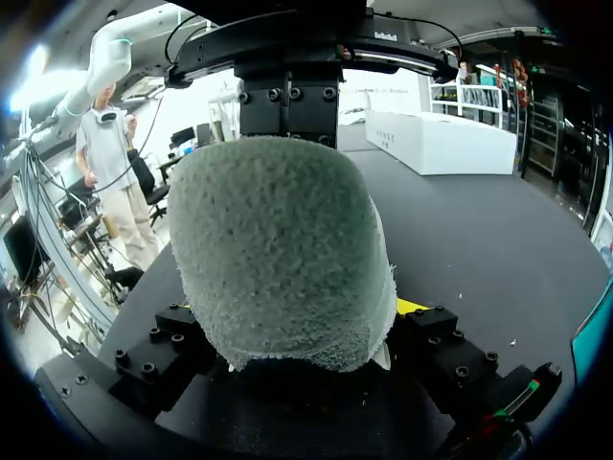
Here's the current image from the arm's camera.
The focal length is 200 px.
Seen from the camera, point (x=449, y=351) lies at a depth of 48 mm.
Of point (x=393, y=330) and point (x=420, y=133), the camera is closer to point (x=393, y=330).
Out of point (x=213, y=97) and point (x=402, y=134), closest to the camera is point (x=402, y=134).
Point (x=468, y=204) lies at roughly 210 mm from the camera.
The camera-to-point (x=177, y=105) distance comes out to 3241 mm.
